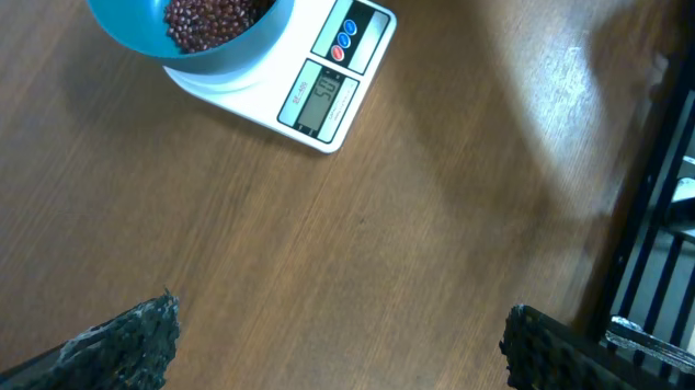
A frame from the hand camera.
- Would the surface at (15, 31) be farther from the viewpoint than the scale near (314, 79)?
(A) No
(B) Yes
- (B) Yes
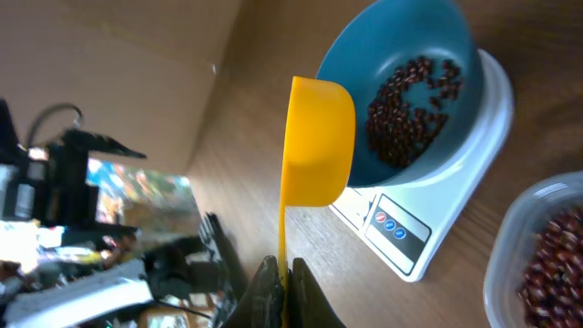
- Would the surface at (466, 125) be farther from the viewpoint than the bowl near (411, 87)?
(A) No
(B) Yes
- (A) No
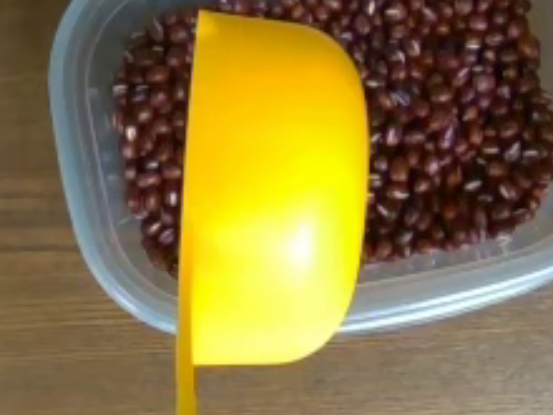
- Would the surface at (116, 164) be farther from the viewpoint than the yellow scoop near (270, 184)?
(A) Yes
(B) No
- (A) Yes
